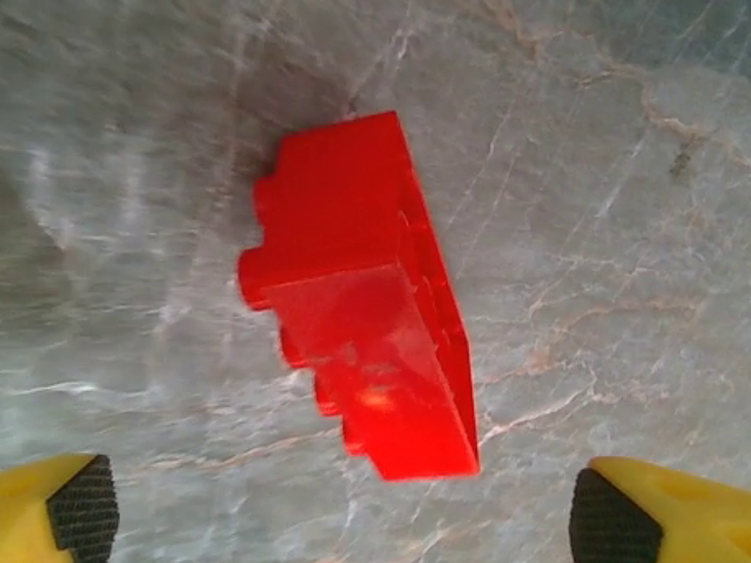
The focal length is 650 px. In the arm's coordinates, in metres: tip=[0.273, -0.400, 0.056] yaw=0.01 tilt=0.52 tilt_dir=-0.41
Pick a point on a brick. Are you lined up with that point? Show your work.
Brick: at (368, 296)
Going straight down, the gripper lands at: (243, 317)
Gap right in the picture ≈ 0.008 m
Gap up in the picture ≈ 0.028 m
Picture right, in the arm's axes = (cos(yaw), sin(yaw)) = (cos(0.01), sin(0.01)) = (1.000, 0.010)
Picture up, in the arm's axes = (-sin(yaw), cos(yaw)) = (-0.010, 1.000)
Move = gap right * picture right + gap up * picture up = 0.008 * (1.000, 0.010) + 0.028 * (-0.010, 1.000) = (0.008, 0.028) m
Target = tip + move = (0.273, -0.400) + (0.008, 0.028) = (0.281, -0.372) m
Length of the move = sqrt(0.008^2 + 0.028^2) = 0.029 m
Lined up (within 0.02 m)? 0.029 >= 0.02, so no
